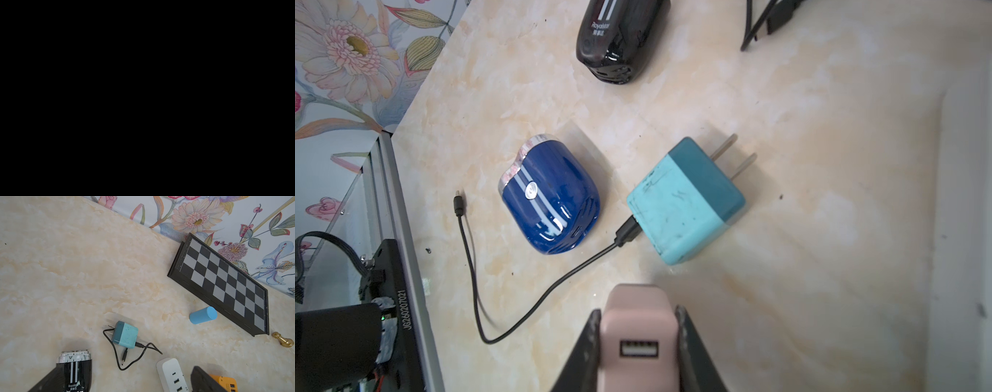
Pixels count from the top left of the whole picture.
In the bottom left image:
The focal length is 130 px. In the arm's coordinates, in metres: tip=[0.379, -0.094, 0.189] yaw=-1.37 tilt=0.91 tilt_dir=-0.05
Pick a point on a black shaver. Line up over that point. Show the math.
Black shaver: at (74, 378)
Going straight down, the gripper lands at: (99, 366)
Offset right in the image ≈ -0.041 m
Offset up in the image ≈ -0.015 m
Image right, in the arm's axes = (cos(yaw), sin(yaw)) = (cos(-1.37), sin(-1.37)) = (0.199, -0.980)
Image up, in the arm's axes = (-sin(yaw), cos(yaw)) = (0.980, 0.199)
Move = offset right × image right + offset up × image up = -0.041 × (0.199, -0.980) + (-0.015) × (0.980, 0.199) = (-0.023, 0.037) m
New position = tip + move = (0.379, -0.094) + (-0.023, 0.037) = (0.356, -0.057) m
Distance to move = √((-0.023)² + 0.037²) = 0.044 m
Already lined up (within 0.02 m)? 0.044 ≥ 0.02, so no
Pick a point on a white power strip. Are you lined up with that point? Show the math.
White power strip: at (174, 381)
Going straight down, the gripper lands at: (99, 366)
Offset right in the image ≈ 0.142 m
Offset up in the image ≈ -0.026 m
Image right, in the arm's axes = (cos(yaw), sin(yaw)) = (cos(-1.37), sin(-1.37)) = (0.199, -0.980)
Image up, in the arm's axes = (-sin(yaw), cos(yaw)) = (0.980, 0.199)
Move = offset right × image right + offset up × image up = 0.142 × (0.199, -0.980) + (-0.026) × (0.980, 0.199) = (0.003, -0.144) m
New position = tip + move = (0.379, -0.094) + (0.003, -0.144) = (0.382, -0.238) m
Distance to move = √(0.003² + (-0.144)²) = 0.144 m
Lined up (within 0.02 m)? 0.144 ≥ 0.02, so no
